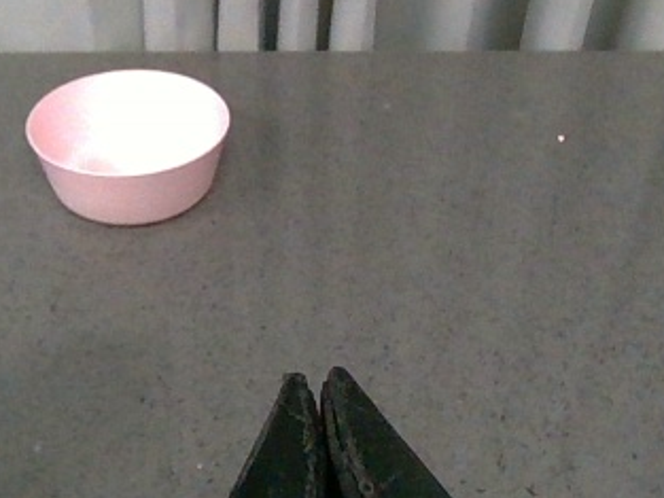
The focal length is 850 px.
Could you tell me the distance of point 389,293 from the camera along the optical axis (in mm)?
452

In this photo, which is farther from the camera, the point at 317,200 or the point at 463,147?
the point at 463,147

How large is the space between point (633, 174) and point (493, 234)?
0.123 metres

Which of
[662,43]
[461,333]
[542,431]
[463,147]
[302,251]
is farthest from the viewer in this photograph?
[662,43]

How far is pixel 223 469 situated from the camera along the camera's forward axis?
358 millimetres

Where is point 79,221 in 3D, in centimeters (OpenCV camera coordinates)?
(-14.8, -1.6, 48.3)

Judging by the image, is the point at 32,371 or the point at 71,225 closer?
the point at 32,371

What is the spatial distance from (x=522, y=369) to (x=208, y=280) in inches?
6.49

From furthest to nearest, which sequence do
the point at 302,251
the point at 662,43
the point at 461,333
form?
the point at 662,43 → the point at 302,251 → the point at 461,333

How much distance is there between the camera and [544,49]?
0.702 m

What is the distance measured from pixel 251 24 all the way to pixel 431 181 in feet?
0.710

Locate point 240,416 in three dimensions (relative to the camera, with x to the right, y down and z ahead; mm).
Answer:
(-41, 75, 381)

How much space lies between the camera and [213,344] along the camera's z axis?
0.414 m

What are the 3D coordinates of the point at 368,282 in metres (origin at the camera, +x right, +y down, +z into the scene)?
(0.018, 0.018, 0.459)

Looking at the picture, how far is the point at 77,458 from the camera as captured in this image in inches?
13.98

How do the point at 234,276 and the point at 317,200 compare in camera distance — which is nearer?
the point at 234,276

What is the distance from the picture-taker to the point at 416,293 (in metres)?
0.454

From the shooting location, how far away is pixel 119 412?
0.377m

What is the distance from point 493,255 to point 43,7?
1.300 feet

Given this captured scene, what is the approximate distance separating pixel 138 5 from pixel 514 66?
0.979 feet

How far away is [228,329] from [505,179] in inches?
8.67

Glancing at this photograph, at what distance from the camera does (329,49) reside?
0.685 metres

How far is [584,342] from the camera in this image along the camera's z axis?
1.429 feet
